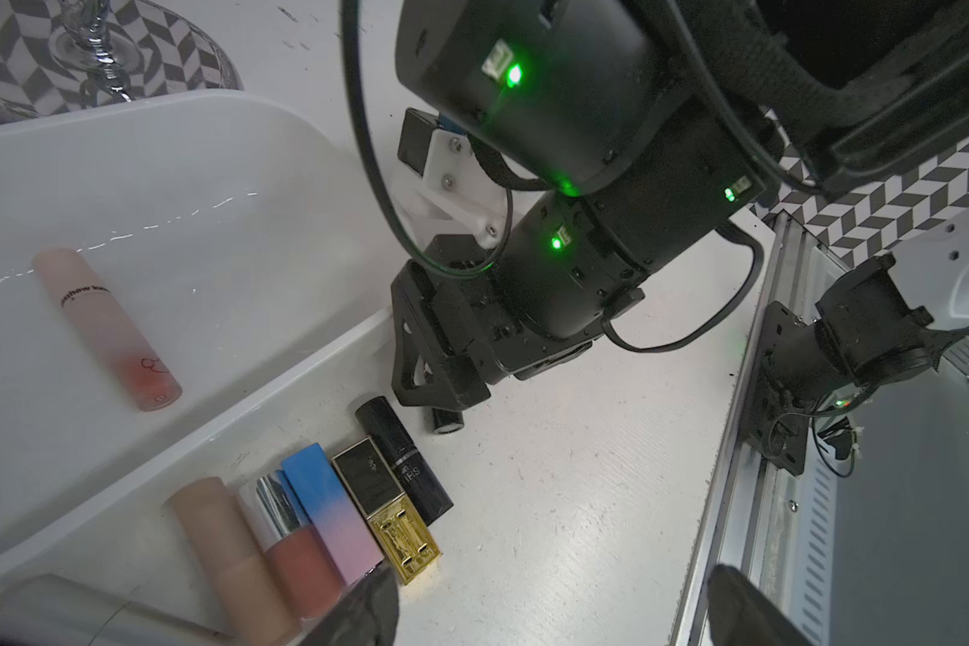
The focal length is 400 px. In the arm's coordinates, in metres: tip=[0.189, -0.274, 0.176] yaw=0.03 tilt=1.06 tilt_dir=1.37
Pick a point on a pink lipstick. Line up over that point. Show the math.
Pink lipstick: pixel (106, 326)
Going straight down, the gripper lands at: (426, 597)
Gap right in the image: about -0.186 m
Gap up in the image: about 0.115 m
Image right, in the arm's axes = (cos(yaw), sin(yaw)) = (cos(0.03), sin(0.03)) = (1.000, 0.030)
Image up, in the arm's axes = (-sin(yaw), cos(yaw)) = (-0.030, 1.000)
Move = gap right * image right + gap up * image up = -0.186 * (1.000, 0.030) + 0.115 * (-0.030, 1.000) = (-0.189, 0.109) m
Goal = tip + move = (0.189, -0.274) + (-0.189, 0.109) = (0.000, -0.165) m
Distance to move = sqrt((-0.189)^2 + 0.109^2) = 0.218 m
Lined up before moving (within 0.02 m)? 0.218 >= 0.02, so no
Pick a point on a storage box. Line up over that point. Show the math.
Storage box: pixel (204, 151)
Going straight down, the gripper lands at: (426, 597)
Gap right in the image: about -0.175 m
Gap up in the image: about 0.224 m
Image right, in the arm's axes = (cos(yaw), sin(yaw)) = (cos(0.03), sin(0.03)) = (1.000, 0.030)
Image up, in the arm's axes = (-sin(yaw), cos(yaw)) = (-0.030, 1.000)
Move = gap right * image right + gap up * image up = -0.175 * (1.000, 0.030) + 0.224 * (-0.030, 1.000) = (-0.182, 0.219) m
Goal = tip + move = (0.189, -0.274) + (-0.182, 0.219) = (0.007, -0.055) m
Distance to move = sqrt((-0.182)^2 + 0.219^2) = 0.285 m
Lined up before moving (within 0.02 m)? 0.285 >= 0.02, so no
